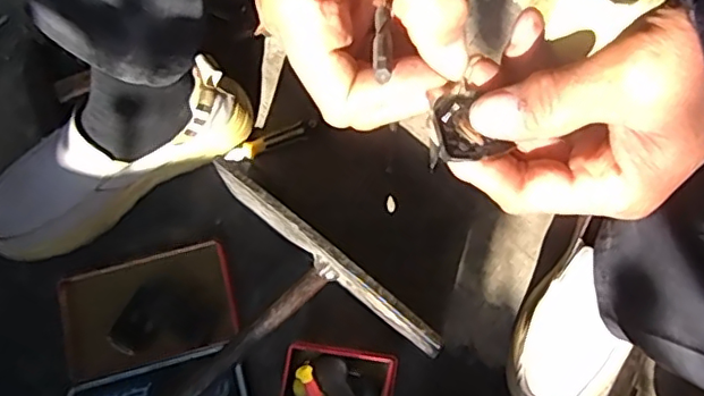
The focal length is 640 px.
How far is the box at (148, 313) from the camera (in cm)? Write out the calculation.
Edge pixels: (63, 335), (233, 292)
Actual size ≈ 16.6 cm
Size in pixels = sqrt((233 - 63)^2 + (335 - 292)^2) = 175 px
Distance from the camera = focal length * actual size / size in pixels = 640 * 16.6 / 175 = 60.7 cm
